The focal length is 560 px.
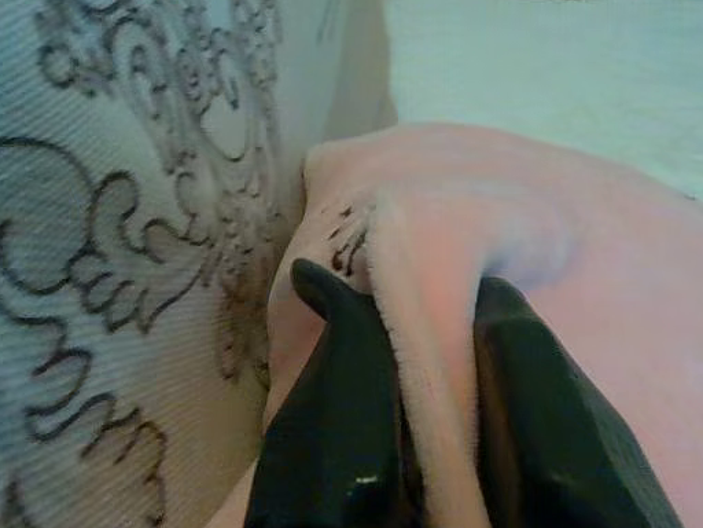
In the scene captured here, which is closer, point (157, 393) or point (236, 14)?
point (157, 393)

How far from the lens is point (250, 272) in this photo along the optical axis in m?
0.198

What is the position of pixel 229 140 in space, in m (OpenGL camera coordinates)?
(-0.042, 0.042, -0.195)

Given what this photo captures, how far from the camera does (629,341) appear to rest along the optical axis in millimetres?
120

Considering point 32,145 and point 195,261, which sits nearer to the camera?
point 32,145

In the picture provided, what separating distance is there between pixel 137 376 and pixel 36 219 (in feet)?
0.133

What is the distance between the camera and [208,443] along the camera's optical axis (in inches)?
5.92

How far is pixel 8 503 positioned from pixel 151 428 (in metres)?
0.036

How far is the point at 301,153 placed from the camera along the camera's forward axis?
0.297m

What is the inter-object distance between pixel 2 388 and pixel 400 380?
6.5cm

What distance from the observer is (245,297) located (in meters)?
0.191

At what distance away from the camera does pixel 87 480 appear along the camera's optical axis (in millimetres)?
108

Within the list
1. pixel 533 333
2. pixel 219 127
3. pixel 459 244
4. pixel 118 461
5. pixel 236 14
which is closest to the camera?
pixel 533 333

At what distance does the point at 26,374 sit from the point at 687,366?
0.128 metres

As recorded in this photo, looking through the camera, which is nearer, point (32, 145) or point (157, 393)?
point (32, 145)

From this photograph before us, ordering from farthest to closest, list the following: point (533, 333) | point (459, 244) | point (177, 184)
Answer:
point (177, 184) → point (459, 244) → point (533, 333)

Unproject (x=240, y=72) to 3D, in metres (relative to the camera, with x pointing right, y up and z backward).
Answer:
(-0.043, 0.074, -0.218)

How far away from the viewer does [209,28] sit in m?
0.190

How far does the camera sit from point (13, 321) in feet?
0.310

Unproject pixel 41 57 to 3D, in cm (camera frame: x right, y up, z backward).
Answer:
(-5.6, 3.8, -10.4)

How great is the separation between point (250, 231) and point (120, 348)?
9.0 centimetres

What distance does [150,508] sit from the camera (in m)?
0.124

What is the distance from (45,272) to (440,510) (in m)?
0.078
